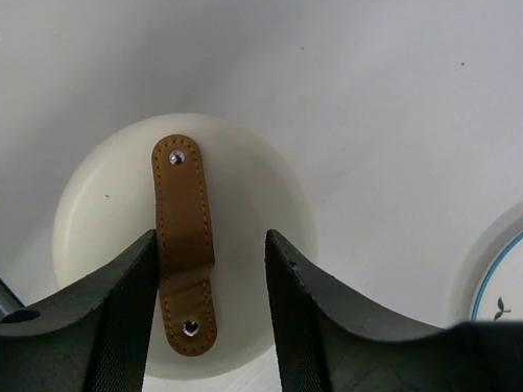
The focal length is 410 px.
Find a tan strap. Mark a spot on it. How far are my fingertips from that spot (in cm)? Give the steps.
Where the fingertips would meet: at (209, 237), depth ≈ 14.9 cm
Tan strap: at (182, 198), depth ≈ 15.6 cm
Ahead = object depth - fingertip depth = 15.6 - 14.9 = 0.7 cm
Right of the fingertips ≈ -1.1 cm
Down from the fingertips ≈ -1.4 cm
Total distance = √(ahead² + right² + down²) = √(0.7² + (-1.1)² + (-1.4)²) = 1.9 cm
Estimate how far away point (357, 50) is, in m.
0.320
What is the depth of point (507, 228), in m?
0.316
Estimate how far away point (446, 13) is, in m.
0.319
